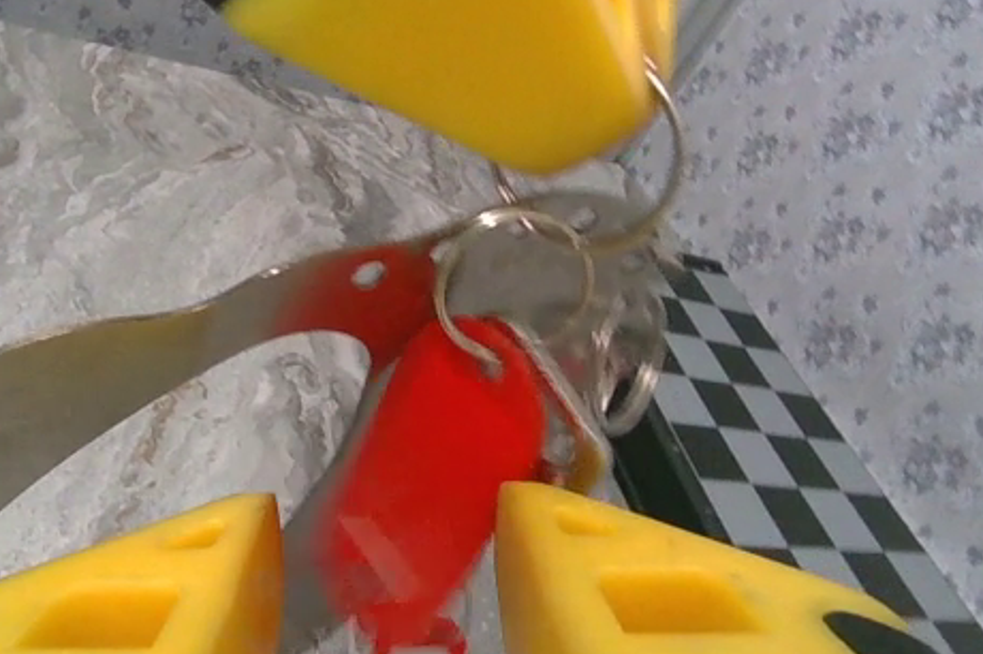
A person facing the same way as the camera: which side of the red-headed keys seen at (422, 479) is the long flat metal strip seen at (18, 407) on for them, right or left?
left
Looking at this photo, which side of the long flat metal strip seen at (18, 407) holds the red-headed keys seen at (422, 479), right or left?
right
